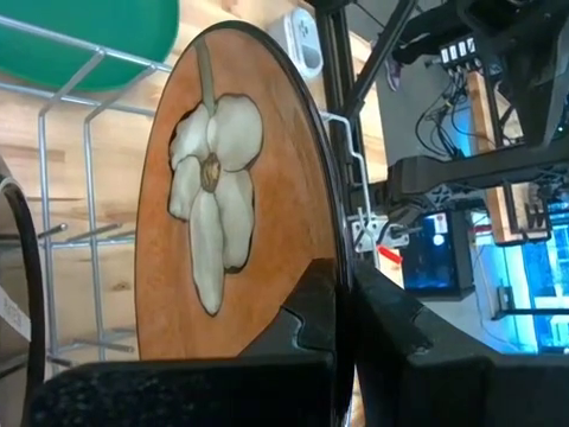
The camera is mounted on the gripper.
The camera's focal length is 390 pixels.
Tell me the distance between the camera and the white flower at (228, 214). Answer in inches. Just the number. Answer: 6.1
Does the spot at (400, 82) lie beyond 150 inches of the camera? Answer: Nope.
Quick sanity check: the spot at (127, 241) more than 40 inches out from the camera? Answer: Nope.
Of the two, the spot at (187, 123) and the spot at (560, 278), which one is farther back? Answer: spot at (560, 278)
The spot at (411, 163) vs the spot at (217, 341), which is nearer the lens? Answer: spot at (217, 341)
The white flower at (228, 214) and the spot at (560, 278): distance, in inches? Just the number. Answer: 163.4
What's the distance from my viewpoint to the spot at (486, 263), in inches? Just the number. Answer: 142.3
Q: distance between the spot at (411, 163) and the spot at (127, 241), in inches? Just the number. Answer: 15.8
